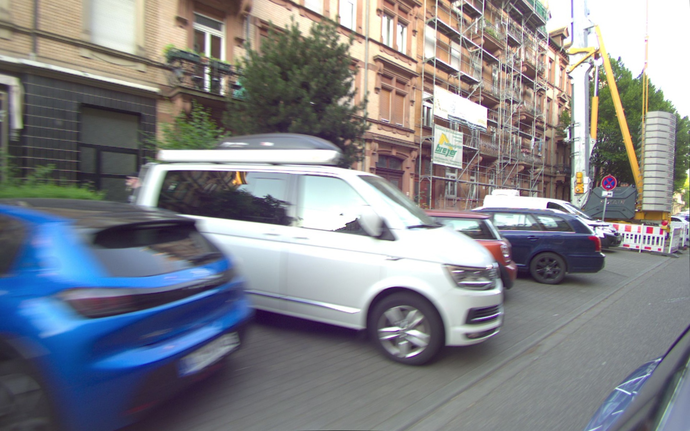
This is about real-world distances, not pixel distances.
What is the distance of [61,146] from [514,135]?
90.3 feet

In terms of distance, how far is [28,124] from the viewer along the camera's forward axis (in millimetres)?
8764

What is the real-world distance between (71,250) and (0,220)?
664 mm

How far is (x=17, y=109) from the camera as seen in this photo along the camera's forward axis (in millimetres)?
8512

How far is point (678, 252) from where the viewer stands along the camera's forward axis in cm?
1310

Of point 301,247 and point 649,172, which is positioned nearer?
point 301,247

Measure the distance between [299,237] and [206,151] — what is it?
173cm

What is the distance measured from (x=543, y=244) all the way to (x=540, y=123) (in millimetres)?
25179

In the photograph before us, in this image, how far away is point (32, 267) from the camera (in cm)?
212

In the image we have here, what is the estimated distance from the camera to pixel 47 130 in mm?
8978

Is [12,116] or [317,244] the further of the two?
[12,116]

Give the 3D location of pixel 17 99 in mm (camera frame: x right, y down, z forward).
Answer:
(-7733, -2575, 8541)

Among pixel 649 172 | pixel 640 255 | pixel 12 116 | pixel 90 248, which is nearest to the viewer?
pixel 90 248

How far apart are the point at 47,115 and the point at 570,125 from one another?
837 inches

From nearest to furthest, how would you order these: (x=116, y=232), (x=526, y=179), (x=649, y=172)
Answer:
(x=116, y=232), (x=649, y=172), (x=526, y=179)

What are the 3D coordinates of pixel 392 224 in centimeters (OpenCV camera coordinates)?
(52, 12, 353)

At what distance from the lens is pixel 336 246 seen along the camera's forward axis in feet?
12.2

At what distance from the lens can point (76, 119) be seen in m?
9.37

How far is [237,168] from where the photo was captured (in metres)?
4.32

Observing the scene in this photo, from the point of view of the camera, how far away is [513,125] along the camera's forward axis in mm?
24918

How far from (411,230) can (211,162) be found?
8.84 feet

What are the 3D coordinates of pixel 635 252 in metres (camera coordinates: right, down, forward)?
(10.73, 1.43, 12.97)

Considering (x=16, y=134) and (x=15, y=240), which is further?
(x=16, y=134)
